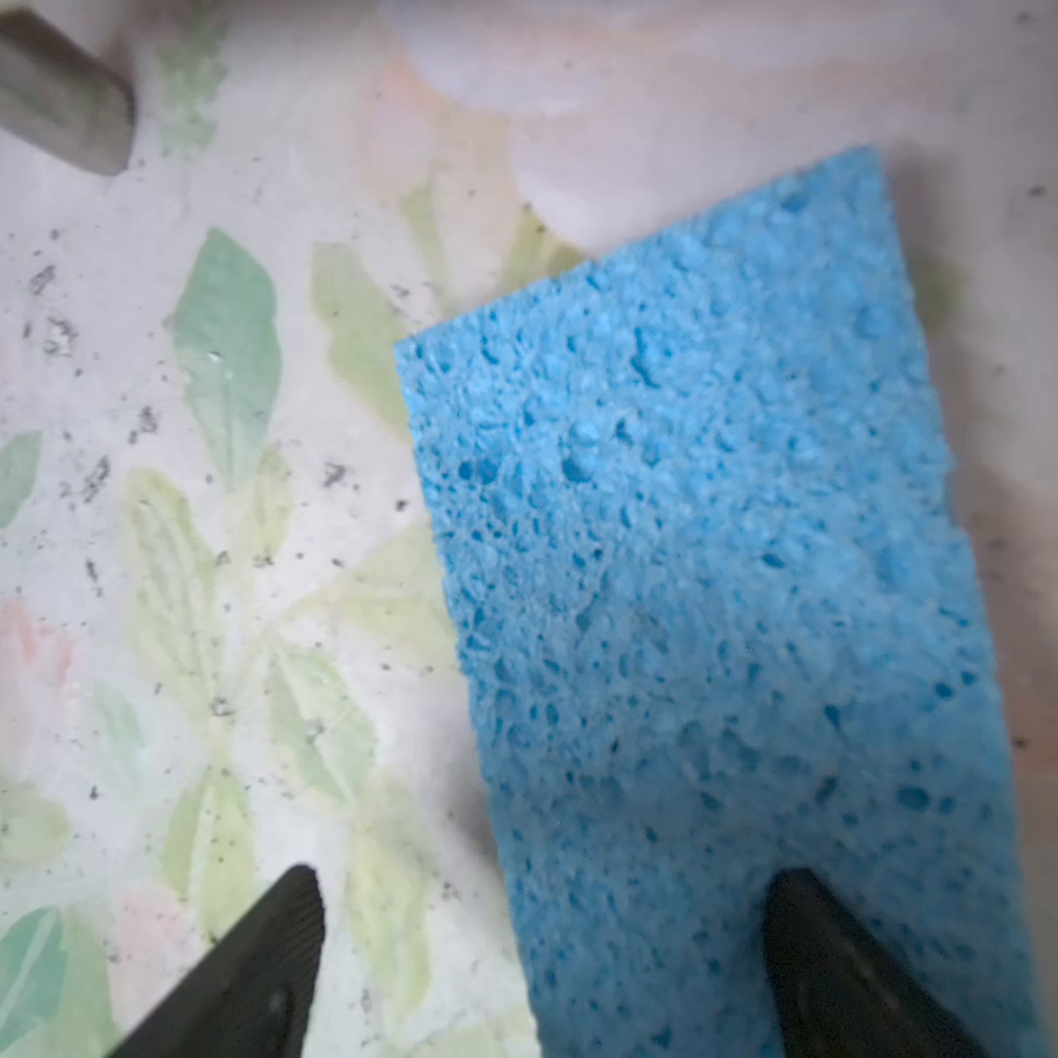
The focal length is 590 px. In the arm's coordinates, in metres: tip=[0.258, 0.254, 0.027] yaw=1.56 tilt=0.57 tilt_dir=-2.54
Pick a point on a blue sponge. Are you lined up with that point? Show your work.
Blue sponge: at (684, 460)
Spot straight below the gripper: (538, 895)
Offset right in the image ≈ 0.023 m
Offset up in the image ≈ 0.064 m
Image right, in the arm's axes = (cos(yaw), sin(yaw)) = (cos(1.56), sin(1.56)) = (0.011, 1.000)
Image up, in the arm's axes = (-sin(yaw), cos(yaw)) = (-1.000, 0.011)
Move = offset right × image right + offset up × image up = 0.023 × (0.011, 1.000) + 0.064 × (-1.000, 0.011) = (-0.064, 0.024) m
New position = tip + move = (0.258, 0.254) + (-0.064, 0.024) = (0.194, 0.278) m
Distance to move = √((-0.064)² + 0.024²) = 0.068 m
Lined up (within 0.02 m)? 0.068 ≥ 0.02, so no
